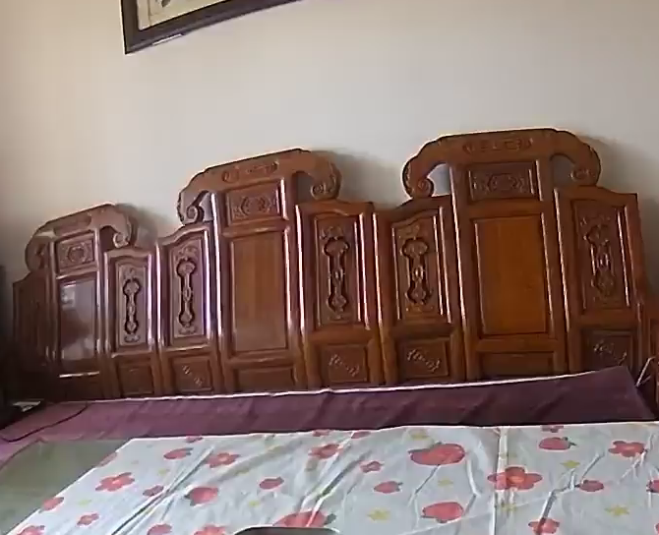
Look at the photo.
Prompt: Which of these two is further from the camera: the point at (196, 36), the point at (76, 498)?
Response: point at (196, 36)

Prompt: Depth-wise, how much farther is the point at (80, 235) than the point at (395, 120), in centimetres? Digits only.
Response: 33

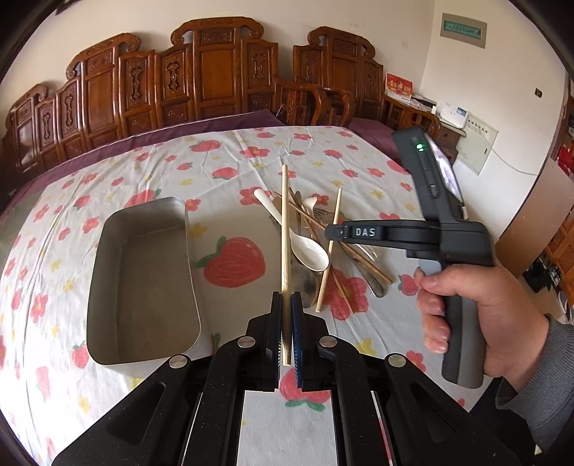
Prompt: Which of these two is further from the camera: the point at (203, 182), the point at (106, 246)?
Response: point at (203, 182)

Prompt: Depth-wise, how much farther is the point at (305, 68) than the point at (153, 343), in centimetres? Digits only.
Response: 85

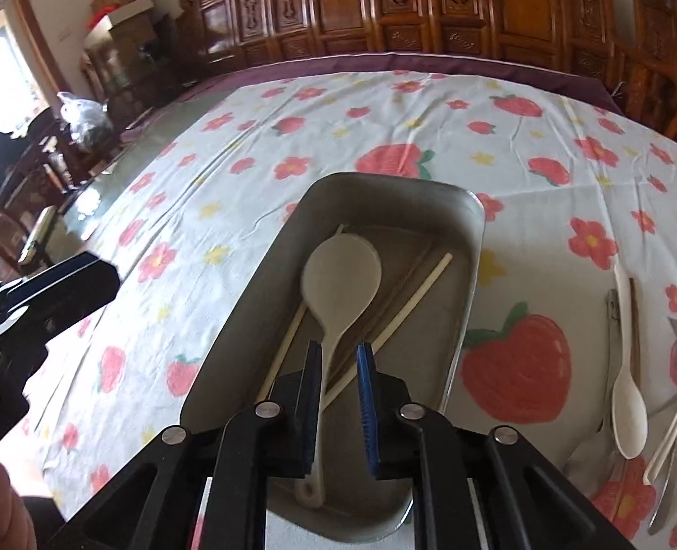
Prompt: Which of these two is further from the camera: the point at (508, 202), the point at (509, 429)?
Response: point at (508, 202)

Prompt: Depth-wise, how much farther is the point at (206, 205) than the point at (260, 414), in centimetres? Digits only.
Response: 25

